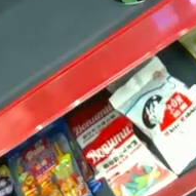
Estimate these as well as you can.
Please report the distance between the lens and the white bag at (169,121). Answer in meters. Digits only.
0.682
Please report the distance between the lens and the surface at (5,73). Answer in meters. Digits only.
0.356
Please report the distance between the lens and the surface at (50,70). Answer in meters. Digits only.
0.330
Please report the distance between the lens and the surface at (110,132). Answer in meters. Digits only.
0.715
Please report the distance between the lens and the surface at (76,47). Answer in meters. Digits only.
0.328
Please report the distance between the lens and the surface at (17,171). Answer in meters. Digits only.
0.762
The surface at (17,171) and the white bag at (169,121): distance in meters? Digits only.
0.361
